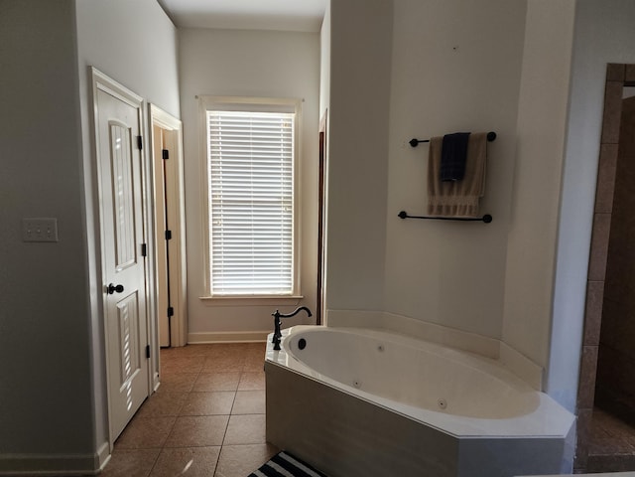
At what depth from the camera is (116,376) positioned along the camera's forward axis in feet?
7.30

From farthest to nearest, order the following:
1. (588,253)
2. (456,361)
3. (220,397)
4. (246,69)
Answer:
(246,69) > (220,397) > (456,361) > (588,253)

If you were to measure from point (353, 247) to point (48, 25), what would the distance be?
2.13 metres

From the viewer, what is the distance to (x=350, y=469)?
1876 millimetres

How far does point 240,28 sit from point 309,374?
3127 mm

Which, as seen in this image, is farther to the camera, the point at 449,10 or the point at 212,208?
the point at 212,208

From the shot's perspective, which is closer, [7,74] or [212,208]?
[7,74]

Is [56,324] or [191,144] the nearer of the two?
[56,324]

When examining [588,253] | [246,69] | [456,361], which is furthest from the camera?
[246,69]

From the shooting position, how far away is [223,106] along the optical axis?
139 inches

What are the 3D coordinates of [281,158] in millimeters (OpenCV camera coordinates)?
(-358, -788, 3621)

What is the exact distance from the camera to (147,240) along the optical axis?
8.78ft

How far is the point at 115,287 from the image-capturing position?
7.07 ft

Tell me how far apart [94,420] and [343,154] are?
2209mm

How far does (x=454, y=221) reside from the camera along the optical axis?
2.36 m

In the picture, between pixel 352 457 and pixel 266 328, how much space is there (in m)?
2.10

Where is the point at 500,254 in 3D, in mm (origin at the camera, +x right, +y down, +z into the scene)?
(1092, 98, 2188)

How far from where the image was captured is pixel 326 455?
198 cm

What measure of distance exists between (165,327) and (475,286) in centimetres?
291

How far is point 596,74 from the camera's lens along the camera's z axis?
5.51 feet

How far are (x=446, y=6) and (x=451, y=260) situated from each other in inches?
63.3

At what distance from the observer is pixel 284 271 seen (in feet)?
12.3

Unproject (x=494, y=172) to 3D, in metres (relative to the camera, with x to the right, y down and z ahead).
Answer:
(1.05, -0.39, 2.17)
